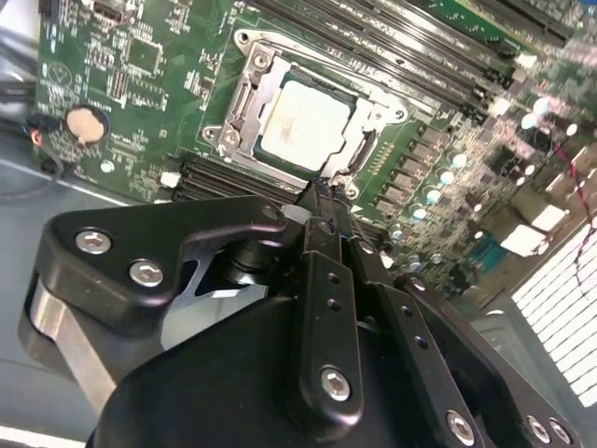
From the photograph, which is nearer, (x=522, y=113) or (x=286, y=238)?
(x=286, y=238)

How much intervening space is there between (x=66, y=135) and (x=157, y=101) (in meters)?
0.06

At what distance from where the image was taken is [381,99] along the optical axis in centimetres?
20.4

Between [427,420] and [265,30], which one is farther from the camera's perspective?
[265,30]

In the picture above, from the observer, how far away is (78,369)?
0.07m

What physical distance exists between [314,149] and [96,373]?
0.559 feet

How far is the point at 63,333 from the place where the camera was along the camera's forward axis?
0.07 m

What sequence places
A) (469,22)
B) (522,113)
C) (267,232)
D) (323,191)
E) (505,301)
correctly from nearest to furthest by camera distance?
(267,232) → (323,191) → (469,22) → (522,113) → (505,301)

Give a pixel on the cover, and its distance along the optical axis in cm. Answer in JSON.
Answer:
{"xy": [373, 116], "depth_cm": 20.4}

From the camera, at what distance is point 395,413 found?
7.0cm

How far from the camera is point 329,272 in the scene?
9.4cm

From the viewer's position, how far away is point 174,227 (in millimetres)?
85

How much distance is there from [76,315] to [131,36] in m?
0.17

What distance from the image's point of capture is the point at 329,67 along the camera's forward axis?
0.19m

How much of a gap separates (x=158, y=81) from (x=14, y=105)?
0.322ft

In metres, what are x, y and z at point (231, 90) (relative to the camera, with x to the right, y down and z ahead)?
(-0.035, -0.072, 0.202)

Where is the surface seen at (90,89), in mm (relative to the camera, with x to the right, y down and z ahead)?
(-114, -73, 202)

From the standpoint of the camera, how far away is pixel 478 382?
0.302 feet
